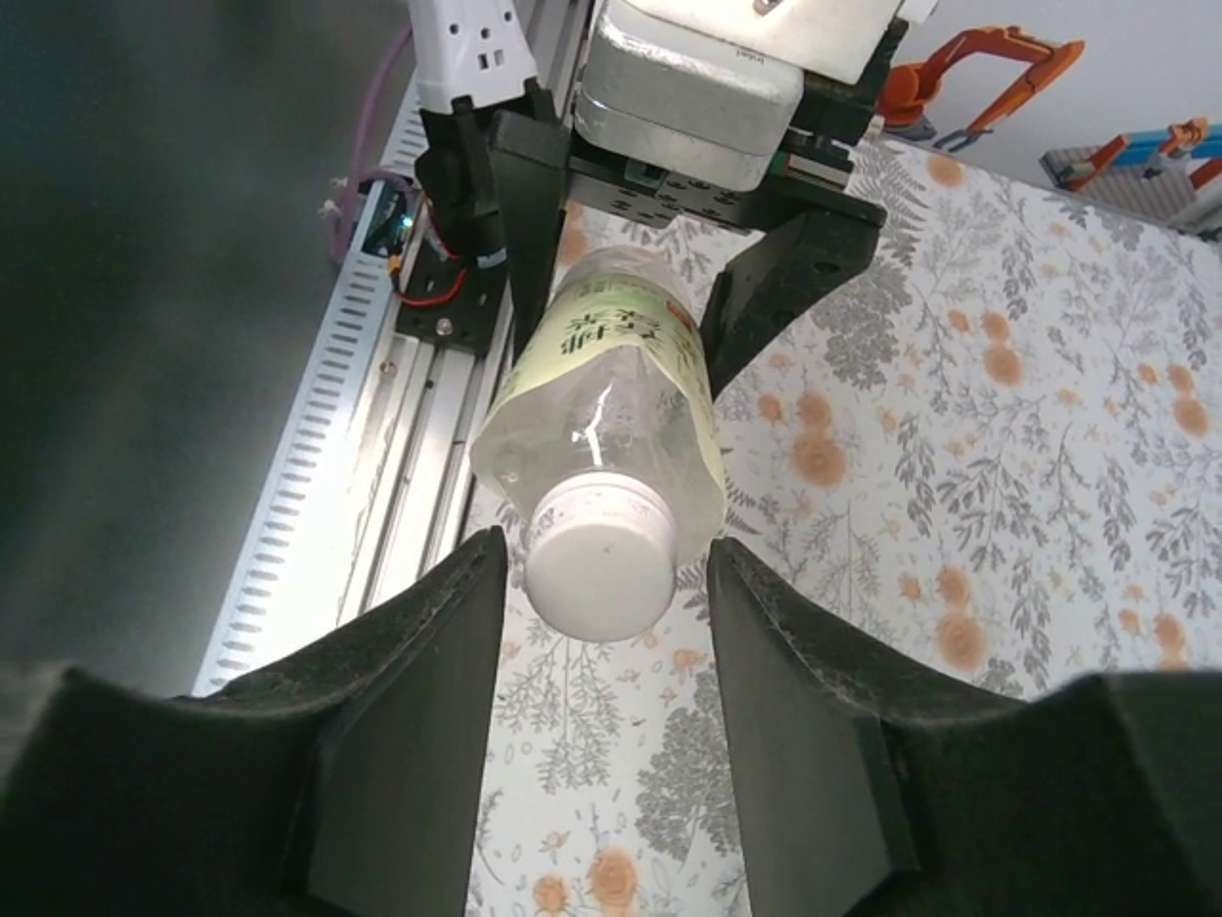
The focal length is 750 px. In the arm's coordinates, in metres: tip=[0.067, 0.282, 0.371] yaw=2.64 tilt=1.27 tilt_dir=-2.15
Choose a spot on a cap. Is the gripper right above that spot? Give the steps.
Cap: at (602, 558)
Going straight down, the gripper lands at: (605, 552)
Error right in the picture ≈ -0.003 m
Error up in the picture ≈ -0.003 m
Picture right, in the arm's axes = (cos(yaw), sin(yaw)) = (cos(2.64), sin(2.64)) = (-0.877, 0.481)
Picture up, in the arm's axes = (-sin(yaw), cos(yaw)) = (-0.481, -0.877)
Move = error right · picture right + error up · picture up = -0.003 · (-0.877, 0.481) + (-0.003) · (-0.481, -0.877) = (0.004, 0.001) m
New position = tip + move = (0.067, 0.282) + (0.004, 0.001) = (0.071, 0.283) m
Distance to move = √(0.004² + 0.001²) = 0.004 m
Lined up (within 0.02 m)? 0.004 < 0.02, so yes
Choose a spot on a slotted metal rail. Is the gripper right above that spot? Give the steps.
Slotted metal rail: at (363, 421)
Going straight down, the gripper lands at: (605, 552)
Error right in the picture ≈ -0.091 m
Error up in the picture ≈ 0.181 m
Picture right, in the arm's axes = (cos(yaw), sin(yaw)) = (cos(2.64), sin(2.64)) = (-0.877, 0.481)
Picture up, in the arm's axes = (-sin(yaw), cos(yaw)) = (-0.481, -0.877)
Move = error right · picture right + error up · picture up = -0.091 · (-0.877, 0.481) + 0.181 · (-0.481, -0.877) = (-0.007, -0.203) m
New position = tip + move = (0.067, 0.282) + (-0.007, -0.203) = (0.060, 0.079) m
Distance to move = √((-0.007)² + (-0.203)²) = 0.203 m
Lined up (within 0.02 m)? 0.203 ≥ 0.02, so no
